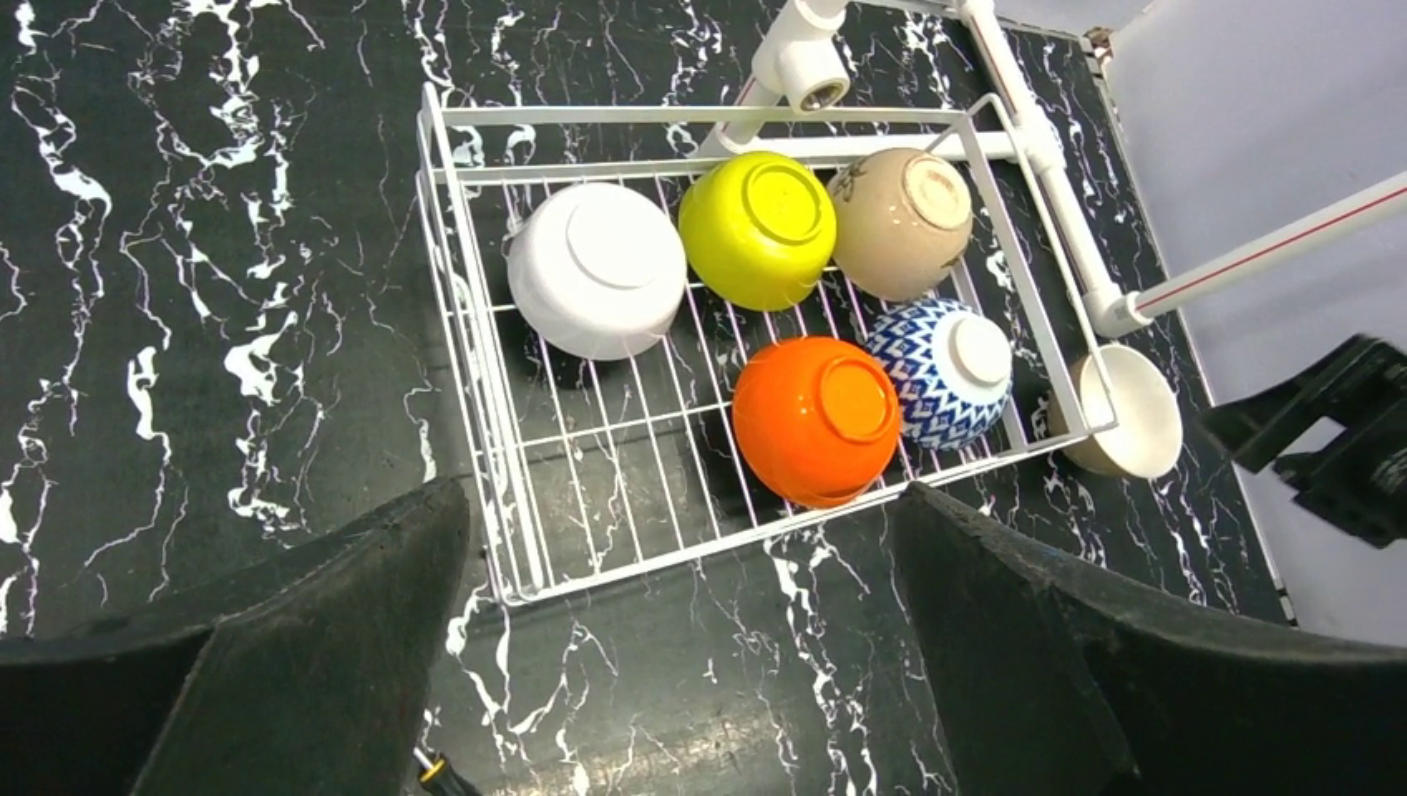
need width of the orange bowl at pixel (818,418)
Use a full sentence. The span of the orange bowl at pixel (818,418) from edge to edge is 0.107 m.
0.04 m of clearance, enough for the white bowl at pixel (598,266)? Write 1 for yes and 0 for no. 0
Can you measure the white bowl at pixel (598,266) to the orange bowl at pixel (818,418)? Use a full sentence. The straight-line distance between the white bowl at pixel (598,266) and the orange bowl at pixel (818,418) is 0.156 m.
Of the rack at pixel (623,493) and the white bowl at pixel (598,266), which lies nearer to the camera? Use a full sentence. Of the rack at pixel (623,493) and the white bowl at pixel (598,266), the camera is closer to the white bowl.
